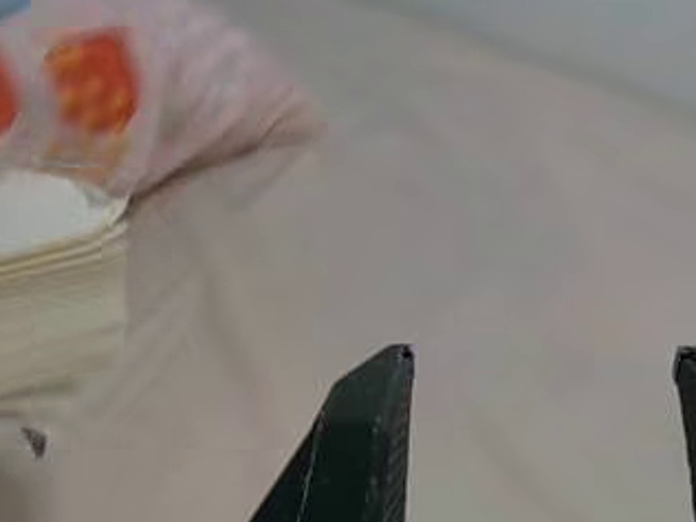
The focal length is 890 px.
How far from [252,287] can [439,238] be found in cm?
13.5

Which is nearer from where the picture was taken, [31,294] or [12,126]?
[31,294]

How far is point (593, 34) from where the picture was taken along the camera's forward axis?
2.774 feet

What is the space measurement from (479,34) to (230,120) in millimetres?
377

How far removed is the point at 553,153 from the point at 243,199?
0.278 m

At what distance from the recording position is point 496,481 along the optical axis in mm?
401

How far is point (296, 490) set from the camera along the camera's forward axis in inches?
3.16

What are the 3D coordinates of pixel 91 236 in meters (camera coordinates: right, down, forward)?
(-0.063, -0.006, 0.231)

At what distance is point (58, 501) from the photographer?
1.198 feet

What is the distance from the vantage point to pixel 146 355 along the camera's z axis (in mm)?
452

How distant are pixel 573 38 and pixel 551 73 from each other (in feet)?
0.156

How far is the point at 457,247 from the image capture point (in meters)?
0.572

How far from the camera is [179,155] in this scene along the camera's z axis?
57.4 cm

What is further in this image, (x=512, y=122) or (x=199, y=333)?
(x=512, y=122)

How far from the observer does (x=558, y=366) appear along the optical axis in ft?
1.563

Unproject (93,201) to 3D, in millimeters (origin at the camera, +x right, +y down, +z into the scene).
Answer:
(-64, -15, 236)

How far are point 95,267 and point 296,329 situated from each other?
0.252m

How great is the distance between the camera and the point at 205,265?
0.523 meters

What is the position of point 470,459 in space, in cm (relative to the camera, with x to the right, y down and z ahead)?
(5.7, 9.2, 41.1)

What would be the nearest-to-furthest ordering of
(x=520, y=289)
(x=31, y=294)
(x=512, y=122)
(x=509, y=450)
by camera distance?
(x=31, y=294) → (x=509, y=450) → (x=520, y=289) → (x=512, y=122)

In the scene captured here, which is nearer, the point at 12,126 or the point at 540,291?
the point at 12,126

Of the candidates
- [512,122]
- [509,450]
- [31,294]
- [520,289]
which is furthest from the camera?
[512,122]

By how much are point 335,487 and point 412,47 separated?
80.2 centimetres
